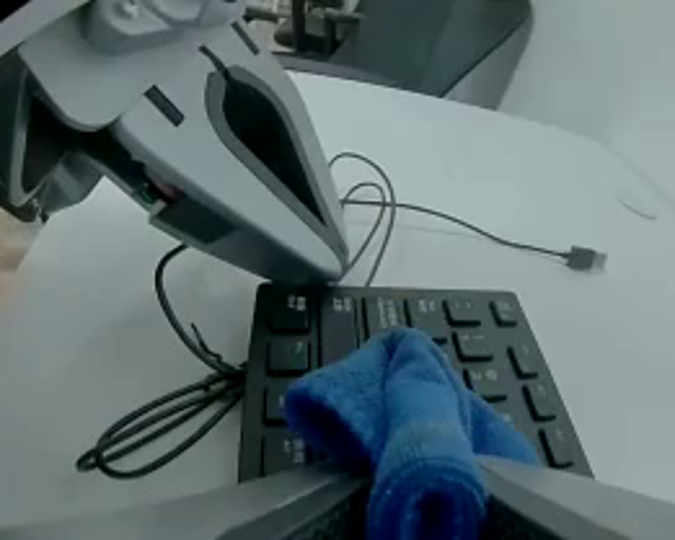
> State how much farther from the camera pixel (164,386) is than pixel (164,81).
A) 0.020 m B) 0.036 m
B
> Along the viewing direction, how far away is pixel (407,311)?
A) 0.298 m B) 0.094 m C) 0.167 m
C
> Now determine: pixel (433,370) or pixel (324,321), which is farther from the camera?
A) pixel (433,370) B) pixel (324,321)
B
